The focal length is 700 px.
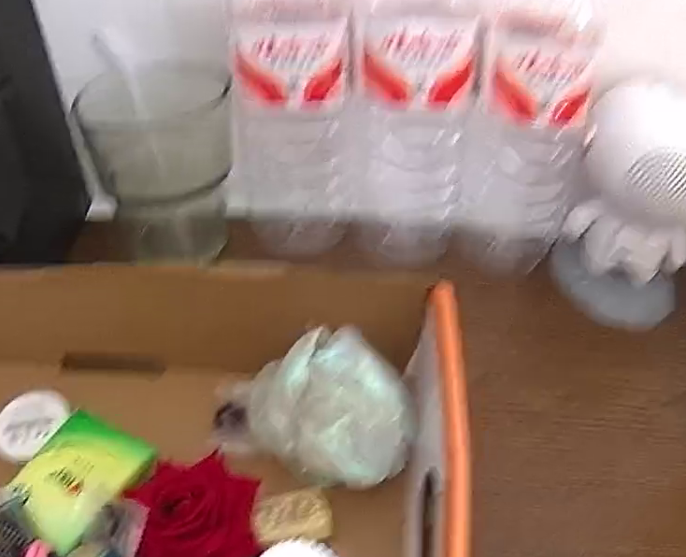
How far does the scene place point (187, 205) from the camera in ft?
1.243

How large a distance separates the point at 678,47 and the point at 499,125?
0.431ft

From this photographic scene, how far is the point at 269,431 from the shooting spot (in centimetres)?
28.9

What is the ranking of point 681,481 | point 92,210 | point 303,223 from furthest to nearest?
point 92,210 → point 303,223 → point 681,481

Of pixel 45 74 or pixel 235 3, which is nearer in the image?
pixel 235 3

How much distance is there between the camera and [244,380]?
13.48 inches

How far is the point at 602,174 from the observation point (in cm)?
35.8

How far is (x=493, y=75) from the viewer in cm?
33.4

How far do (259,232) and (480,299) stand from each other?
0.445 ft

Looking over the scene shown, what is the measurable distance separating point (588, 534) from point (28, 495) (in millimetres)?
253

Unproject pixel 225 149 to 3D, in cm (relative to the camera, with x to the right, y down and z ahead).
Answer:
(-6.1, -7.2, 37.6)

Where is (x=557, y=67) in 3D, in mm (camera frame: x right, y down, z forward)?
(107, -108, 324)

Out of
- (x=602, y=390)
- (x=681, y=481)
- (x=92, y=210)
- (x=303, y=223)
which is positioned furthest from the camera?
(x=92, y=210)

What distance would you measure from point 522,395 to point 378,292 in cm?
10.0

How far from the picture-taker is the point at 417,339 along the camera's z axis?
12.71 inches

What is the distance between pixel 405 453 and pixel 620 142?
20.1 centimetres

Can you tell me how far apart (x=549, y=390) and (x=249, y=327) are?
0.517 feet

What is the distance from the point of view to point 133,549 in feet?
0.782

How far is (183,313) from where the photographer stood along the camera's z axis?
0.322 metres

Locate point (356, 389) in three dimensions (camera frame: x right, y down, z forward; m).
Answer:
(0.005, 0.043, 0.268)

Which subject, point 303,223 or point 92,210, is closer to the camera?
point 303,223

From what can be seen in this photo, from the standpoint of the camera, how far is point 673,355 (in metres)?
0.378

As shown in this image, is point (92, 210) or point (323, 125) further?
point (92, 210)
